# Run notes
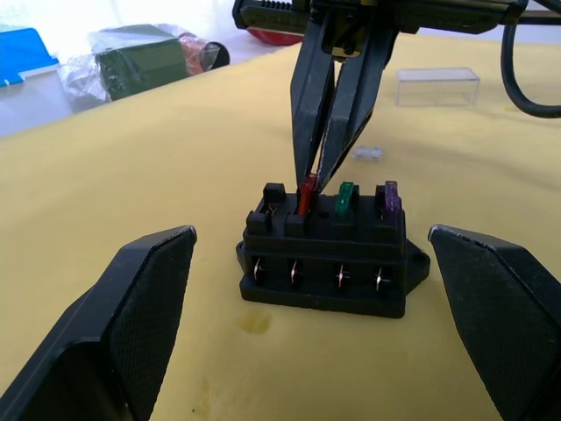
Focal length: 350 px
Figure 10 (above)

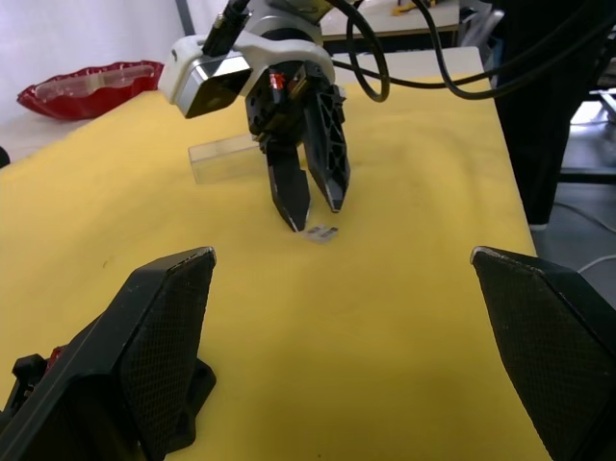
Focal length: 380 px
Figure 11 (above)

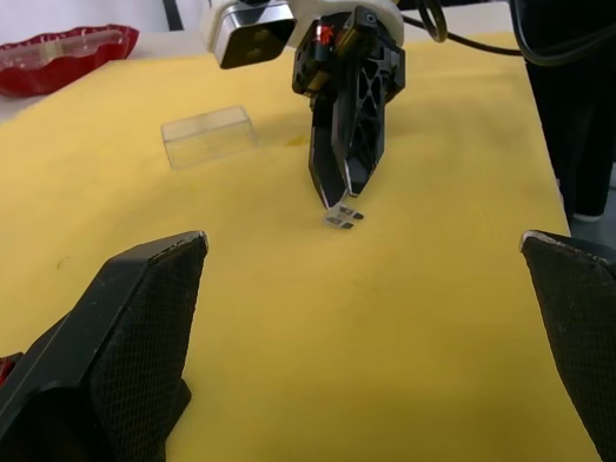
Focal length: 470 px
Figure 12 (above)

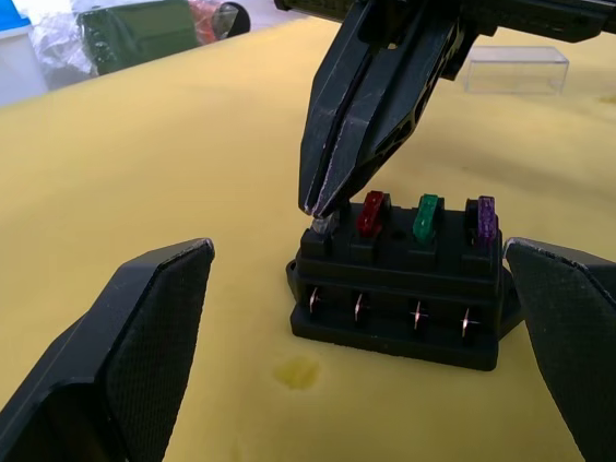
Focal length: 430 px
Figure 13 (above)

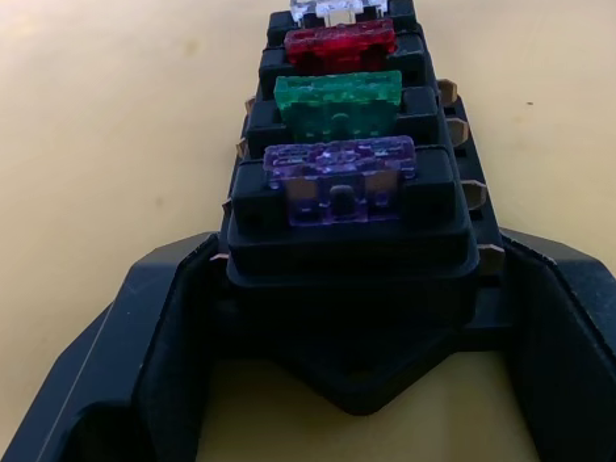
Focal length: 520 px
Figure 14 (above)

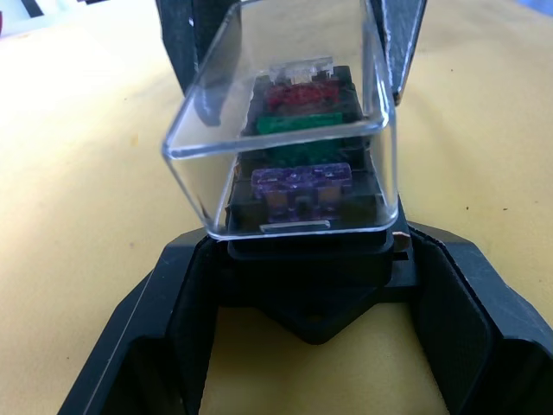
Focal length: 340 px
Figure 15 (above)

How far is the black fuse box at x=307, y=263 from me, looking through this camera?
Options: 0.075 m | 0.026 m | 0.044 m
0.075 m
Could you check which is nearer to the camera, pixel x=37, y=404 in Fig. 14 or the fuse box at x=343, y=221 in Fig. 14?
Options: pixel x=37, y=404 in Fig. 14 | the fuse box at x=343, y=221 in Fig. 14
pixel x=37, y=404 in Fig. 14
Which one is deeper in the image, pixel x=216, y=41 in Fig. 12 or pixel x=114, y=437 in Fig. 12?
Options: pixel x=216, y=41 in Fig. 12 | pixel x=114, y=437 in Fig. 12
pixel x=216, y=41 in Fig. 12
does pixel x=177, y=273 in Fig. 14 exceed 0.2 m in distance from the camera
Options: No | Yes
No
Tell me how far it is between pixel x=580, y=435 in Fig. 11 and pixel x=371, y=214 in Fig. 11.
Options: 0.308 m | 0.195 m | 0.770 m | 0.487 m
0.195 m
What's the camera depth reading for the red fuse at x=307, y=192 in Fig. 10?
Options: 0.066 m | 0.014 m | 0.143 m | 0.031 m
0.143 m
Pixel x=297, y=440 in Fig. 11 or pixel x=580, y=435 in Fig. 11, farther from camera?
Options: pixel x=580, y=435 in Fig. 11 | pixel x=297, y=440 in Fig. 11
pixel x=297, y=440 in Fig. 11
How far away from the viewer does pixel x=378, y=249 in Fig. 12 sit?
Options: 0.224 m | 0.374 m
0.224 m
